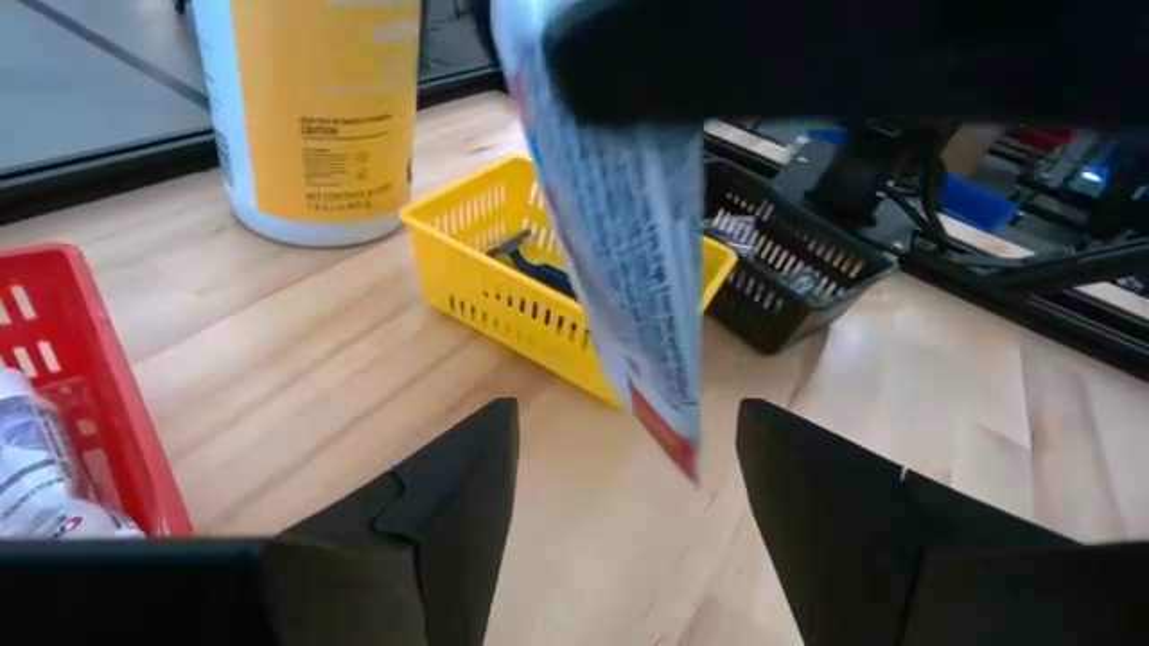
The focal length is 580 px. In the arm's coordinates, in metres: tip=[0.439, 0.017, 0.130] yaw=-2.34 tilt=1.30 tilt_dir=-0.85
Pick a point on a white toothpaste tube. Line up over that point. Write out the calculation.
White toothpaste tube: at (620, 235)
Where the gripper would land: (632, 429)
Offset right in the image ≈ -0.015 m
Offset up in the image ≈ -0.003 m
Image right, in the arm's axes = (cos(yaw), sin(yaw)) = (cos(-2.34), sin(-2.34)) = (-0.696, -0.718)
Image up, in the arm's axes = (-sin(yaw), cos(yaw)) = (0.718, -0.696)
Move = offset right × image right + offset up × image up = -0.015 × (-0.696, -0.718) + (-0.003) × (0.718, -0.696) = (0.008, 0.013) m
Goal = tip + move = (0.439, 0.017) + (0.008, 0.013) = (0.447, 0.030) m
Distance to move = √(0.008² + 0.013²) = 0.015 m
Lined up before the move (within 0.02 m)? 0.015 < 0.02, so yes
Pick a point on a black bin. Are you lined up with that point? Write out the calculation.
Black bin: at (790, 252)
Where the gripper would land: (632, 429)
Offset right in the image ≈ 0.170 m
Offset up in the image ≈ 0.295 m
Image right, in the arm's axes = (cos(yaw), sin(yaw)) = (cos(-2.34), sin(-2.34)) = (-0.696, -0.718)
Image up, in the arm's axes = (-sin(yaw), cos(yaw)) = (0.718, -0.696)
Move = offset right × image right + offset up × image up = 0.170 × (-0.696, -0.718) + 0.295 × (0.718, -0.696) = (0.093, -0.327) m
Goal = tip + move = (0.439, 0.017) + (0.093, -0.327) = (0.532, -0.310) m
Distance to move = √(0.093² + (-0.327)²) = 0.340 m
Lined up (within 0.02 m)? 0.340 ≥ 0.02, so no
